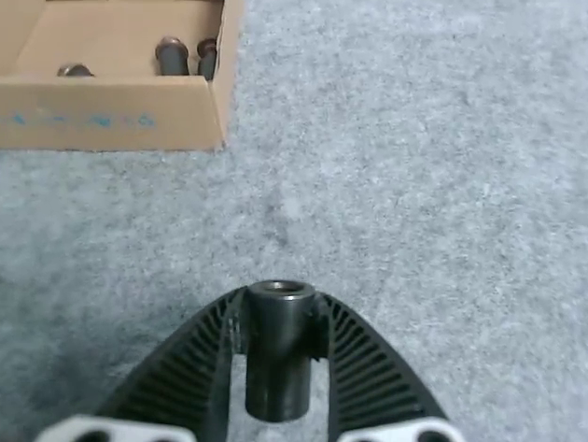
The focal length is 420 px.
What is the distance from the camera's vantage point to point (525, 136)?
253 millimetres

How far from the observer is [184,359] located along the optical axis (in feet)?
0.302

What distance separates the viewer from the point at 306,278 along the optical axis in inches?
8.16

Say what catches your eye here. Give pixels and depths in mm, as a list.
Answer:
- black sleeve [278,363]: 111 mm

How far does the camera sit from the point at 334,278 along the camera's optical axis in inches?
8.15

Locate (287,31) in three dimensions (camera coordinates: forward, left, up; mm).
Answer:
(309, 5, 138)

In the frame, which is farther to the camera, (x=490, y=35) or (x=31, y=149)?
(x=490, y=35)

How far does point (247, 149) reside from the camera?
0.824 feet

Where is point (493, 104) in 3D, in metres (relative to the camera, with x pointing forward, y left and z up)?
(0.268, -0.128, 0.075)

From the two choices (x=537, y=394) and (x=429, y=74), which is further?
(x=429, y=74)

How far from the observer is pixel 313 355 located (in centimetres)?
11.6

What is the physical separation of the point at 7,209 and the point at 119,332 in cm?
9.9

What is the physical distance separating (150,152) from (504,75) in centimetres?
23.5

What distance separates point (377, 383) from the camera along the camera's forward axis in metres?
0.087

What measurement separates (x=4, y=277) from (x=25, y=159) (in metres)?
0.076

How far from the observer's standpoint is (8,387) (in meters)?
0.183

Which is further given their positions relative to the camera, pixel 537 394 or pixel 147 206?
pixel 147 206

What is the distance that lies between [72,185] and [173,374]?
0.615 ft
